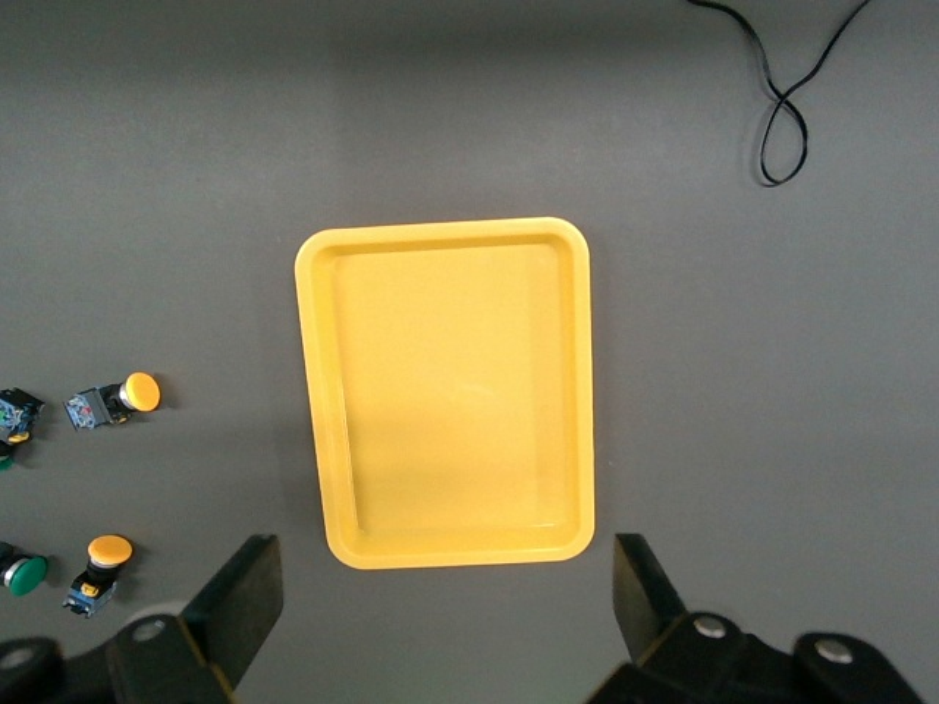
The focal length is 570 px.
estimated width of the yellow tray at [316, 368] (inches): 10.4
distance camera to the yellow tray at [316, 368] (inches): 20.8
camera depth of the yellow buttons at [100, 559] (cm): 57.1
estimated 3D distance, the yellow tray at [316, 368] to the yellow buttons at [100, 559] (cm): 30.6
